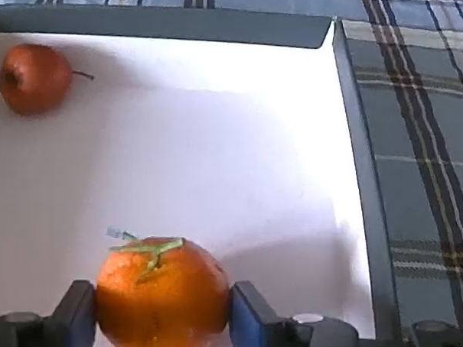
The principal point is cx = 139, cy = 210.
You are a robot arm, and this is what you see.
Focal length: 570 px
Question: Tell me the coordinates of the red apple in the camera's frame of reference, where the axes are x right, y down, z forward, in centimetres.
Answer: (-5.3, -3.3, 23.6)

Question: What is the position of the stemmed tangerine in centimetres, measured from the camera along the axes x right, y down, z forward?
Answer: (0.1, 3.5, 13.2)

